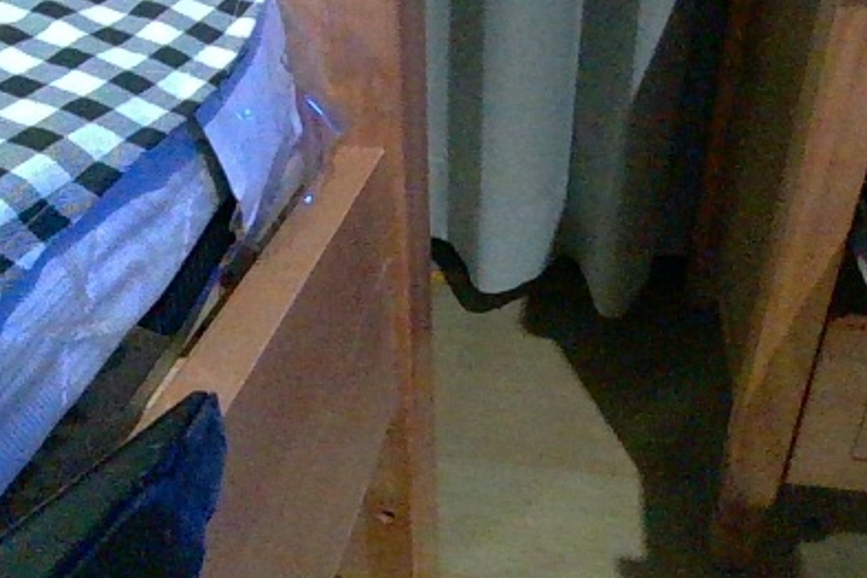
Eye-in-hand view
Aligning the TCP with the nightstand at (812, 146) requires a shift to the right.
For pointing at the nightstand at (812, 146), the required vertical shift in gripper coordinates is down.
